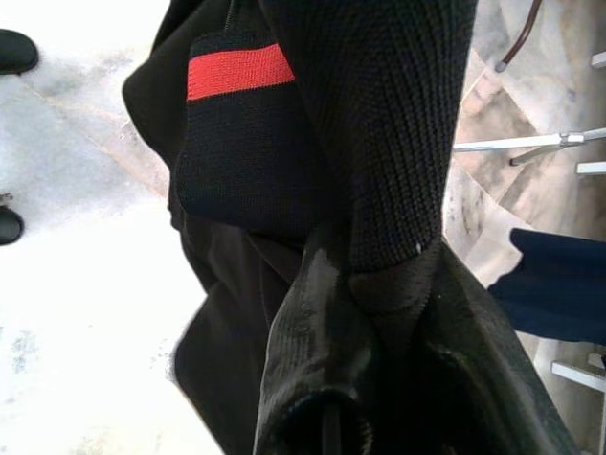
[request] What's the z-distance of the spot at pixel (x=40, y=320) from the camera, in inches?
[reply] The camera sees the spot at pixel (x=40, y=320) at a depth of 27.0 in.
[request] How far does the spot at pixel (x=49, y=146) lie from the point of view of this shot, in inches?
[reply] The z-distance from the camera to the spot at pixel (x=49, y=146) is 26.5 in.
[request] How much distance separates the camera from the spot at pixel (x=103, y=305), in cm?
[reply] The depth of the spot at pixel (x=103, y=305) is 73.2 cm.
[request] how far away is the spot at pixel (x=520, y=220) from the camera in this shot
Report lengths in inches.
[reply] The depth of the spot at pixel (x=520, y=220) is 48.1 in.
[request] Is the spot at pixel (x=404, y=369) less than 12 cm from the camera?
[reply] Yes
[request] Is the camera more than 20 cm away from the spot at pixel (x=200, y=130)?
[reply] No
